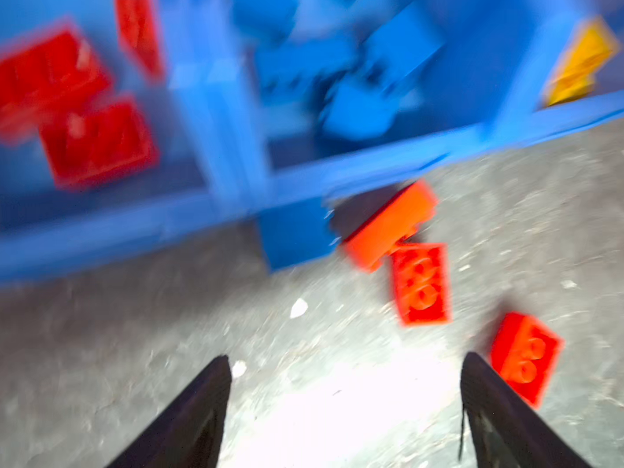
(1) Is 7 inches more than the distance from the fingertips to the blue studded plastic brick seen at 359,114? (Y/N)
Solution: Y.
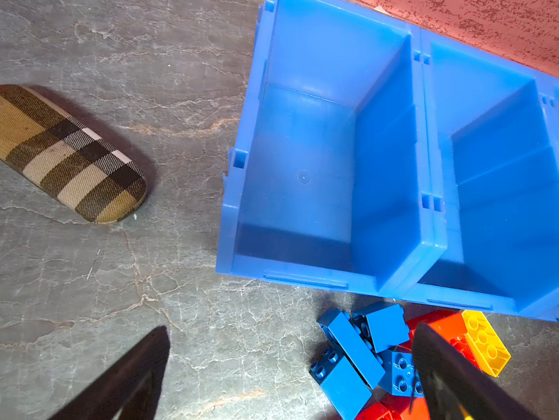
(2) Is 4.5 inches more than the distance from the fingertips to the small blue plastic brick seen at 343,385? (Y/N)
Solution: N.
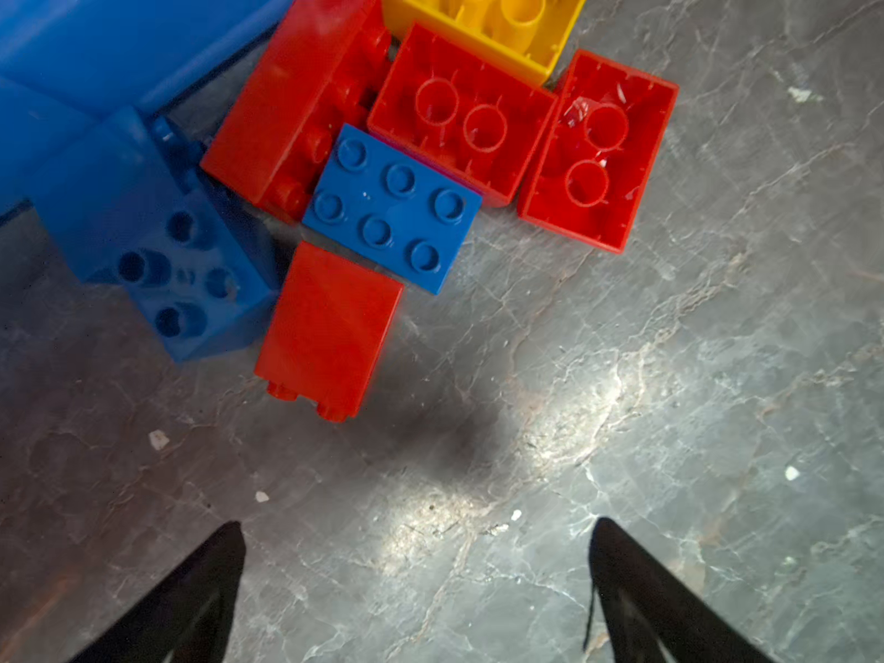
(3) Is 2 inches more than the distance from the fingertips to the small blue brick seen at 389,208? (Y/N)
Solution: N.
